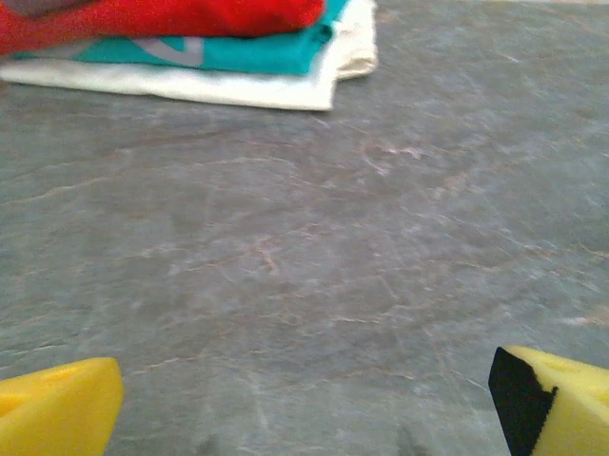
Which is further into the scene, the spot at pixel (286, 395) or the spot at pixel (365, 101)? The spot at pixel (365, 101).
Distance of the spot at pixel (225, 310) from the lens? 6.5 in.
What distance separates the spot at pixel (63, 302) from the camera? 6.7 in.
What distance is the spot at pixel (409, 216) from the camera at? 7.6 in.
Depth estimate for the spot at pixel (385, 296), please. 6.5 in.
distance from camera to the spot at pixel (520, 405)? 3.2 in.
dist the spot at pixel (365, 101) to the spot at pixel (286, 395)? 7.6 in.
Find the real distance, not the image one, between the spot at pixel (63, 302) and the spot at pixel (225, 310). 3.0 in.
